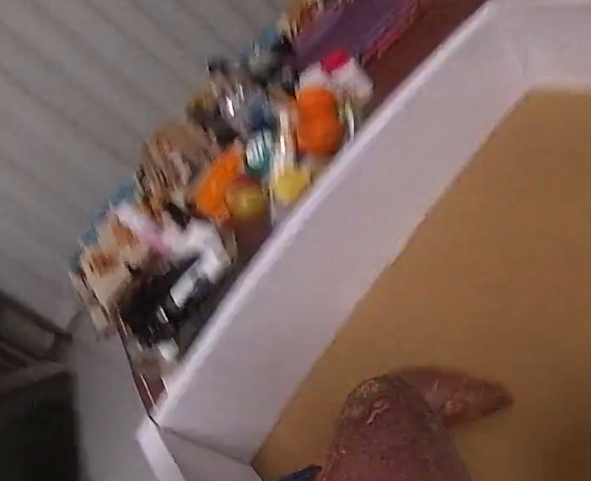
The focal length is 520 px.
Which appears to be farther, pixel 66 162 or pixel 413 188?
pixel 66 162

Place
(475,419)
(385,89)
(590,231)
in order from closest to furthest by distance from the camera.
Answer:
1. (475,419)
2. (590,231)
3. (385,89)

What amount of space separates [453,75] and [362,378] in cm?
26.2

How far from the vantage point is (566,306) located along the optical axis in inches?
11.55

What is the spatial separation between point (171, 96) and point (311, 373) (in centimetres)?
257.2

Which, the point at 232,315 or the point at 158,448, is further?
the point at 232,315

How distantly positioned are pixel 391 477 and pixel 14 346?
3026mm

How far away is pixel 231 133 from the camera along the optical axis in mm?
1167

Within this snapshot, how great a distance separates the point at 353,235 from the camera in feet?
1.320

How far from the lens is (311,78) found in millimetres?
831

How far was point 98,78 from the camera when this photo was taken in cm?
247.4

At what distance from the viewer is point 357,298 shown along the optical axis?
41.8 centimetres

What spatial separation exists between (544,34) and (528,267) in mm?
228

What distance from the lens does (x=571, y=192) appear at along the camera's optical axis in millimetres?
349

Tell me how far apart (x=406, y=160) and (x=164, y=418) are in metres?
0.270

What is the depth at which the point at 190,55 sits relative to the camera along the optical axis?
2680 millimetres

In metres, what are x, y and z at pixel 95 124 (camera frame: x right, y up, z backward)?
(-1.045, 0.655, -2.550)

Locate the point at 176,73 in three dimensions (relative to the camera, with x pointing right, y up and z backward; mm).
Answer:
(-658, 926, -2685)

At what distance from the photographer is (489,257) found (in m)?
0.362

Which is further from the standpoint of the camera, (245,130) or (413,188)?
(245,130)

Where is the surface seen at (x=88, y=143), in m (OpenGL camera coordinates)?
(-1.086, 0.559, -2.562)

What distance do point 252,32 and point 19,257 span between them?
1.712 metres

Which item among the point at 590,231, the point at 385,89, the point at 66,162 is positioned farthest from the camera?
the point at 66,162
